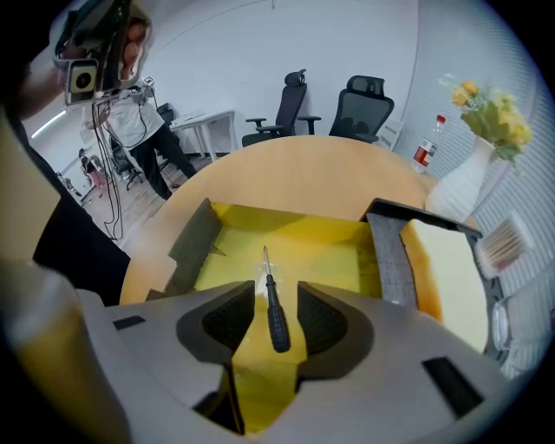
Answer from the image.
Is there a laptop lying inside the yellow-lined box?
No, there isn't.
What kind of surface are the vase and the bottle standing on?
They are standing on a rounded table with a light wood-coloured top.
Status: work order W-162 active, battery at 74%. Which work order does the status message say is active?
The active work order is W-162.
What's the depth to the spot at (272, 238) (mm)? Roughly is fine. Don't use digits.
One hundred seventy-two millimetres.
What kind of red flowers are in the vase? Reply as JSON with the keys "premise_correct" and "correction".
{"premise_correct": false, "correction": "The flowers in the vase are yellow, not red."}
Depth estimate for the yellow container at pixel (334, 252), please. Measure in mm. Roughly is fine. Don't use digits.
One hundred fifty-six millimetres.
